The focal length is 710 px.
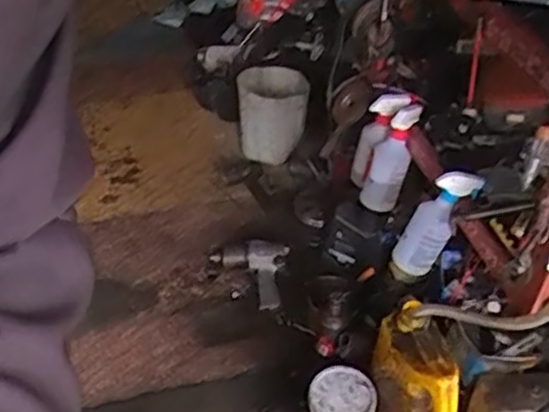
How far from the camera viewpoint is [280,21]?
219.4cm

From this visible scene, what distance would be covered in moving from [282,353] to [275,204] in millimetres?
420

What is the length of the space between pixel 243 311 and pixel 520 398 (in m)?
0.599

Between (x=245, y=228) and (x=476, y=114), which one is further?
(x=245, y=228)

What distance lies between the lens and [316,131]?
70.66 inches

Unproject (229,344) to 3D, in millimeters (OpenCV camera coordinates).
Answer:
(-94, 288, 1477)

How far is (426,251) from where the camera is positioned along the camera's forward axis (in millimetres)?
1231

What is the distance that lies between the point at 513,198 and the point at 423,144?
0.218 m

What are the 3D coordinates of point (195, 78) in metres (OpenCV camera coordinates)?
(-0.239, -0.387, 2.148)

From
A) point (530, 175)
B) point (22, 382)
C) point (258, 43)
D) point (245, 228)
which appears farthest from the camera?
point (258, 43)

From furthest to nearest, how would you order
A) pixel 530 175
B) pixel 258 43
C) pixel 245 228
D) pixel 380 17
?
pixel 258 43, pixel 245 228, pixel 380 17, pixel 530 175

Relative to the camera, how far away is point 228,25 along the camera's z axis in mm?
2342

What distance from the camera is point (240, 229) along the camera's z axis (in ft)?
5.640

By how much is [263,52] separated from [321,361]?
3.645 feet

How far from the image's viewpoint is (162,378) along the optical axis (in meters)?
1.436

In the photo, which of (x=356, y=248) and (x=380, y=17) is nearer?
(x=380, y=17)

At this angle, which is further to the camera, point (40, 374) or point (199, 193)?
point (199, 193)

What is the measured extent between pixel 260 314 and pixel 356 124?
0.455 m

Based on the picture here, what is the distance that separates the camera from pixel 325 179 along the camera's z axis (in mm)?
1722

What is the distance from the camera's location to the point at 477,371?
1.260 meters

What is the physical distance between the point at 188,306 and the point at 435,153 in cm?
62.6

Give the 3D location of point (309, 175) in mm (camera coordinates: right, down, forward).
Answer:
(88, -77, 1787)

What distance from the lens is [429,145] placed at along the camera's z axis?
1.299 metres
